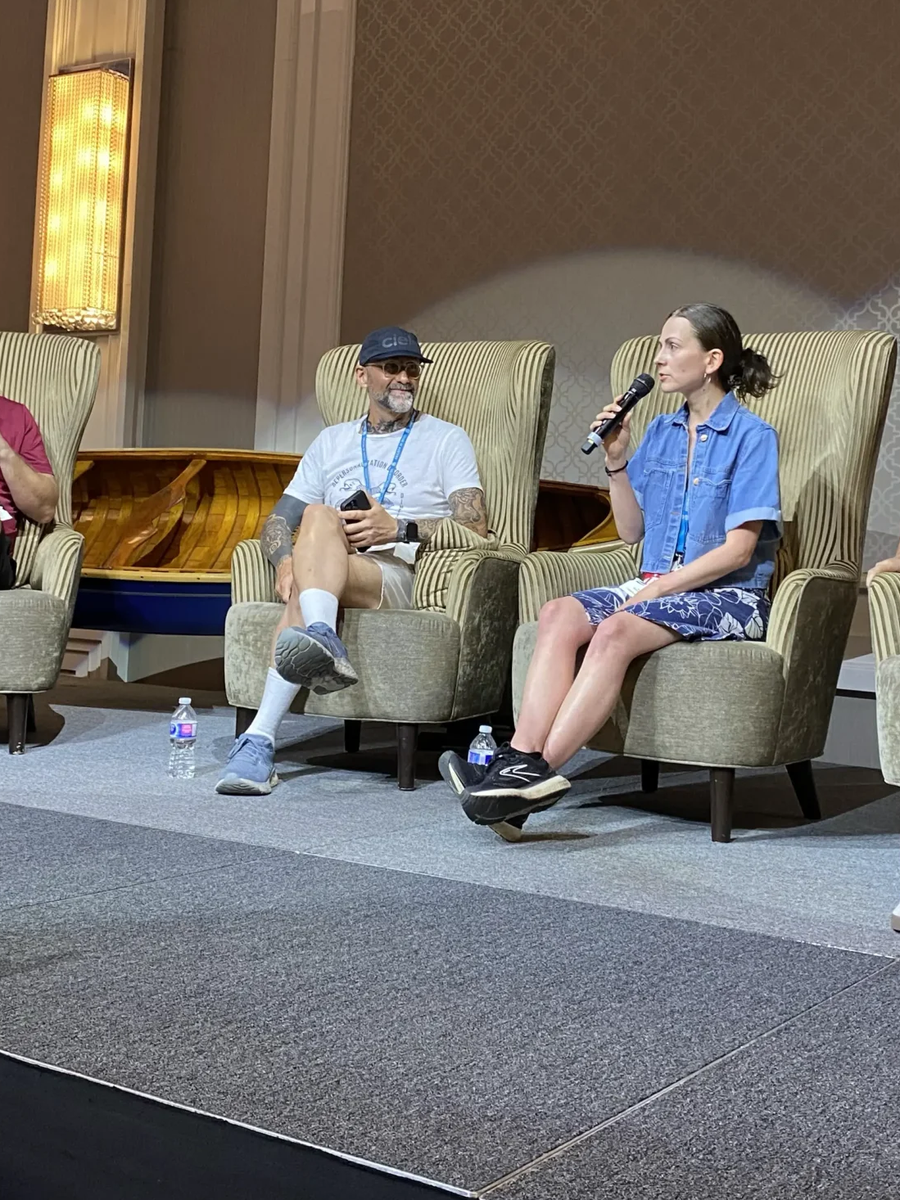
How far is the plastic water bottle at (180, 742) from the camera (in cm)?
324.2
